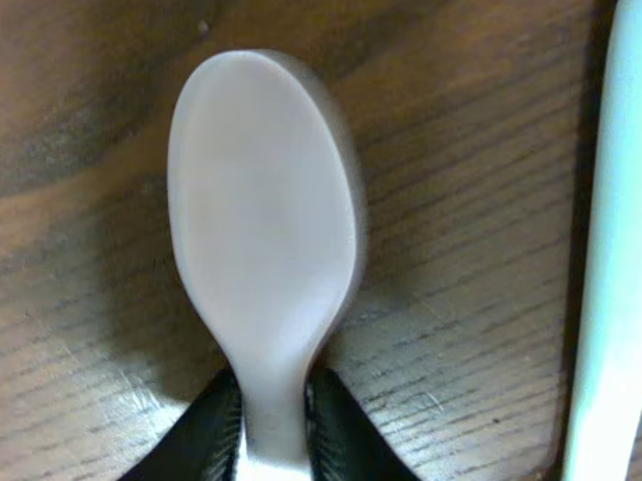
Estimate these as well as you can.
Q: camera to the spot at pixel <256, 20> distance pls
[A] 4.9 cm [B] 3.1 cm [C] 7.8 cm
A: [C]
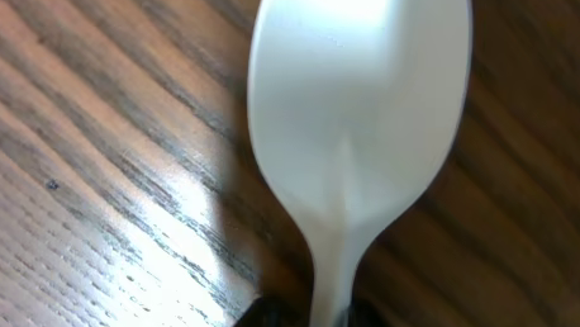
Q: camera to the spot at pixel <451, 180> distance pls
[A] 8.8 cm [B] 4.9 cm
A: [A]
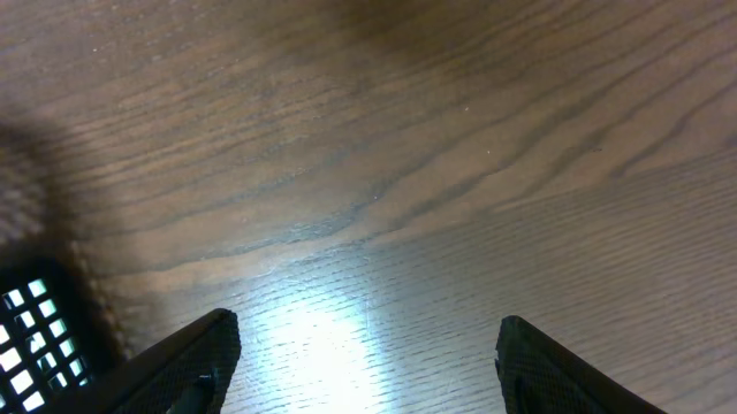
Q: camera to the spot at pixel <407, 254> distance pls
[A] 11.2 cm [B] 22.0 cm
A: [B]
